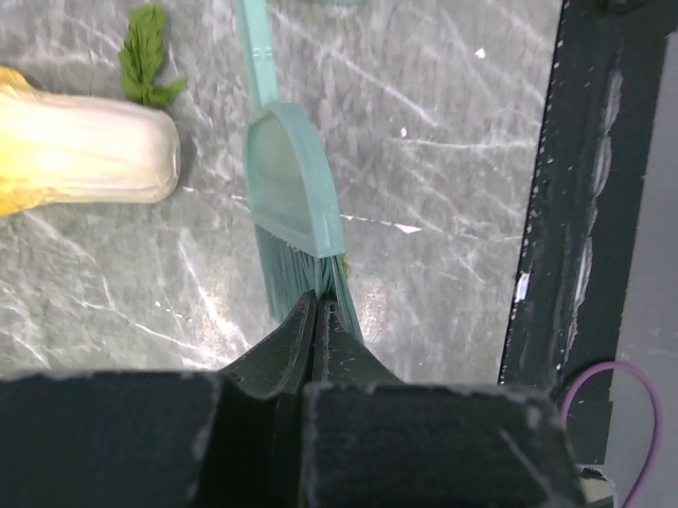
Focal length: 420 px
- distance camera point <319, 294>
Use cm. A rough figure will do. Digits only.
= 14
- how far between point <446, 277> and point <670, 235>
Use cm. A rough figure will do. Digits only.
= 24
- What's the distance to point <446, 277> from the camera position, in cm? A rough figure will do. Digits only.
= 39
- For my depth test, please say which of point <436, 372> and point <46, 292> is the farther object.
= point <436, 372>
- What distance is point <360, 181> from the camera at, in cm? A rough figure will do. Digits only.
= 37
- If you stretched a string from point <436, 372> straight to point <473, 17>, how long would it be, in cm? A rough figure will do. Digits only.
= 33
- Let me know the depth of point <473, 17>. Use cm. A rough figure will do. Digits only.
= 38
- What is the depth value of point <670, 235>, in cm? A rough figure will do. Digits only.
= 42
